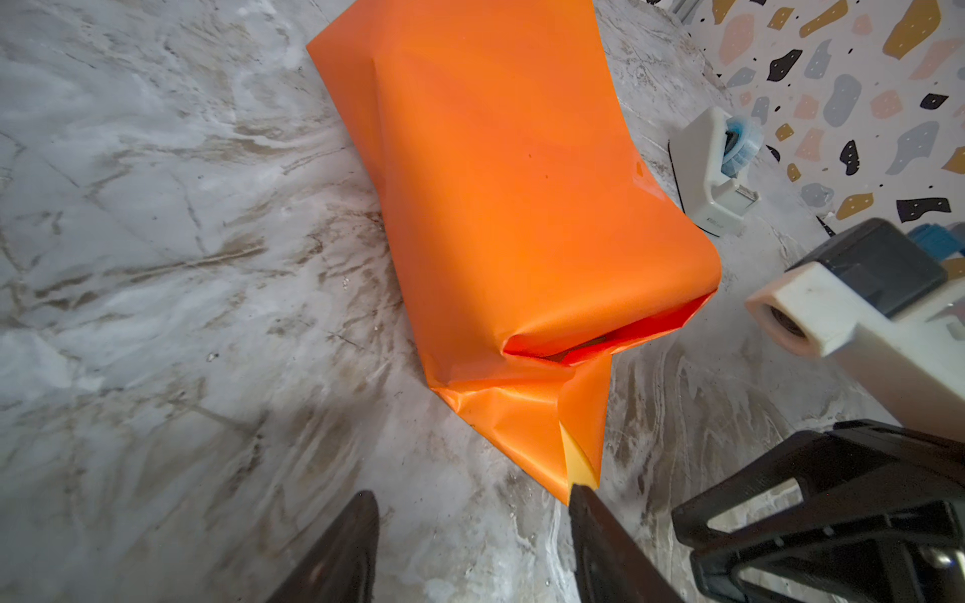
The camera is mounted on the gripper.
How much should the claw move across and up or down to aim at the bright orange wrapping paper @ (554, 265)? 0.028 m to the right and 0.048 m up
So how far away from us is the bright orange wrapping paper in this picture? About 0.122 m
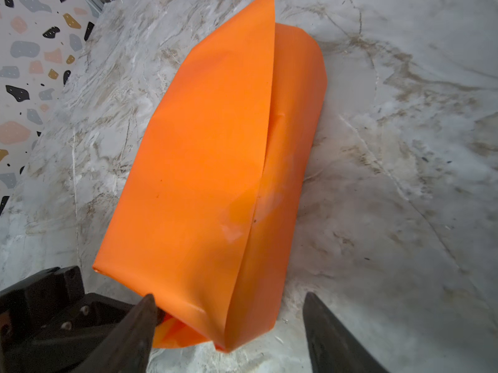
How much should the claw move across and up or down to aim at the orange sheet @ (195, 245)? 0.021 m to the left and 0.001 m up
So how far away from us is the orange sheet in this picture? About 0.126 m
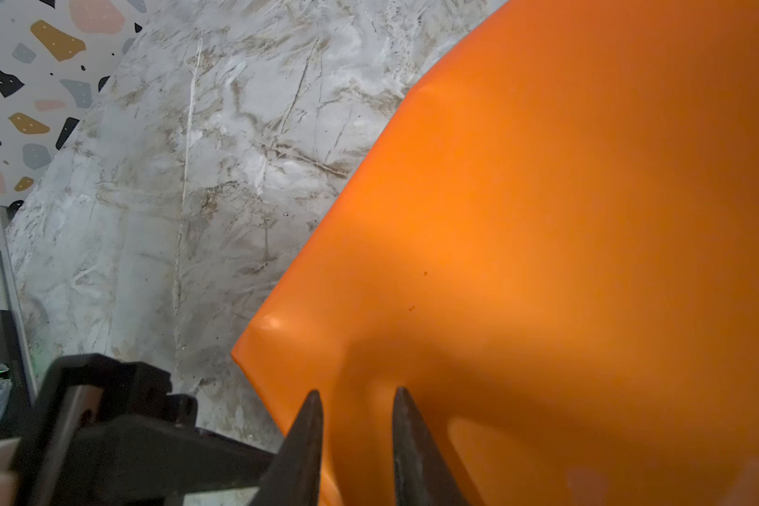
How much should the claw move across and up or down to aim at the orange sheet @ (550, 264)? 0.051 m to the right and 0.042 m up
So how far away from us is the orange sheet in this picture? About 0.084 m
